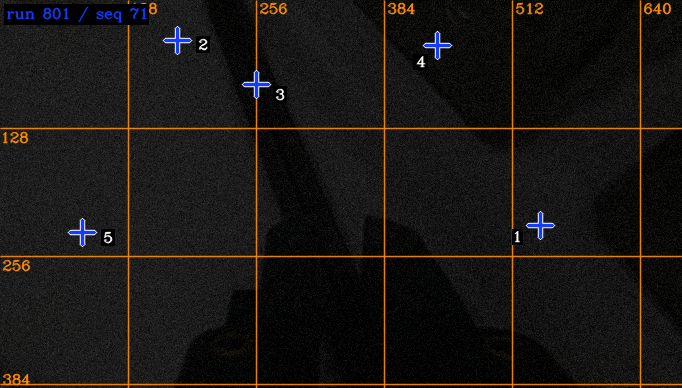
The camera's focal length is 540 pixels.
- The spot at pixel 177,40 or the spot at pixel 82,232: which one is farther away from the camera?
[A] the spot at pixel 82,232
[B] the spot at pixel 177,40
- [B] the spot at pixel 177,40
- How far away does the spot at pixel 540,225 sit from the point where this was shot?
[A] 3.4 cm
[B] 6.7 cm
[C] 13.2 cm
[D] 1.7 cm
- [C] 13.2 cm
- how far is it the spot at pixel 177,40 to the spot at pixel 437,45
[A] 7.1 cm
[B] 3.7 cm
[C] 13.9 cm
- [A] 7.1 cm
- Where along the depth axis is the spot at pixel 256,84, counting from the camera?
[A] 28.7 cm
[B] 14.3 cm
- [B] 14.3 cm
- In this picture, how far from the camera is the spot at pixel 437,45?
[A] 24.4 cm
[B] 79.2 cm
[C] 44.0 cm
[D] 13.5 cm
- [D] 13.5 cm
